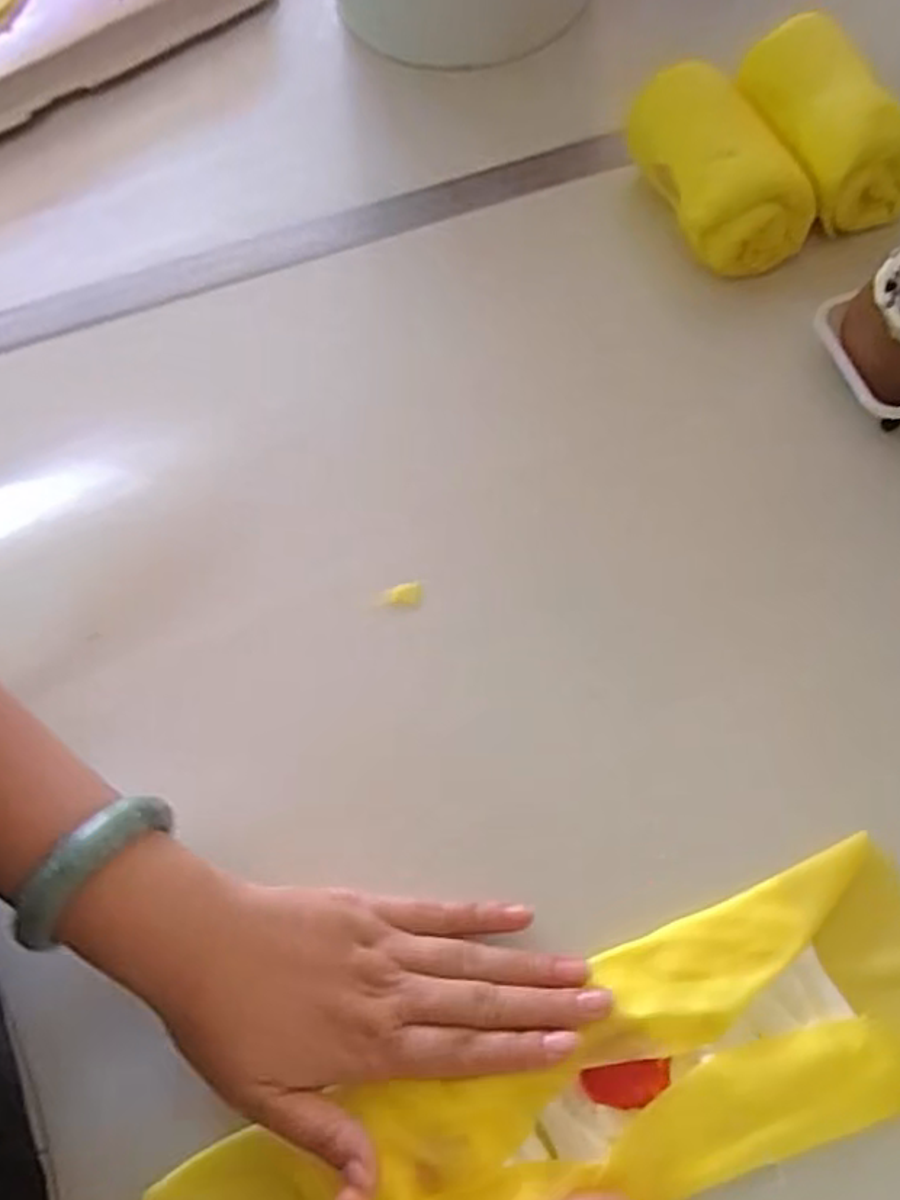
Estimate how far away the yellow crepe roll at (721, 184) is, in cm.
49.2
